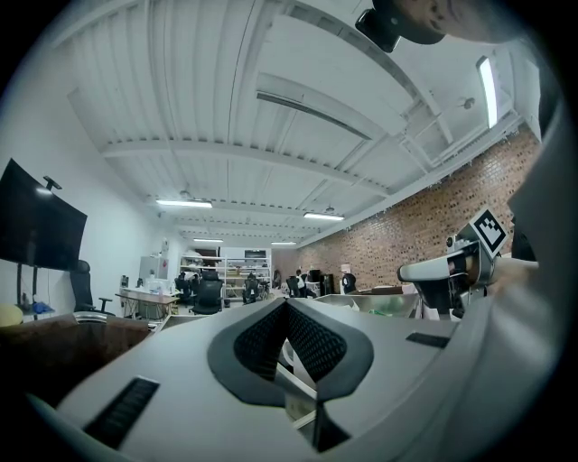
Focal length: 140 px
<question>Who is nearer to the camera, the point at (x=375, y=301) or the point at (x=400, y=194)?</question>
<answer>point at (x=375, y=301)</answer>
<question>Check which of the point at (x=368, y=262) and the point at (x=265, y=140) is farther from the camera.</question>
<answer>point at (x=368, y=262)</answer>
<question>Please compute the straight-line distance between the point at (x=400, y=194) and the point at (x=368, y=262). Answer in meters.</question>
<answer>1.87</answer>
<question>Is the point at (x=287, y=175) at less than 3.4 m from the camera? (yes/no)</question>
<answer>Yes.</answer>
